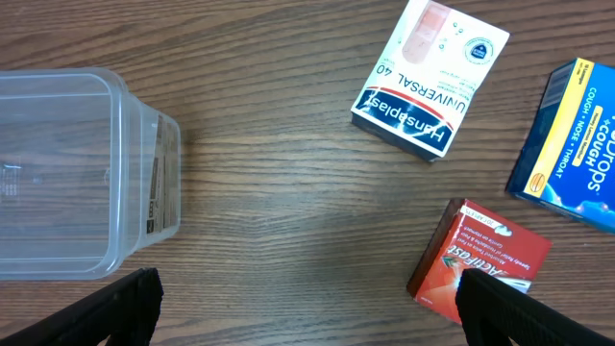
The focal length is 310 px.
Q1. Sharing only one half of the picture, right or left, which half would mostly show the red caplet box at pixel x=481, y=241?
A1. right

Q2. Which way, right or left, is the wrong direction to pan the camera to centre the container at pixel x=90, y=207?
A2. right

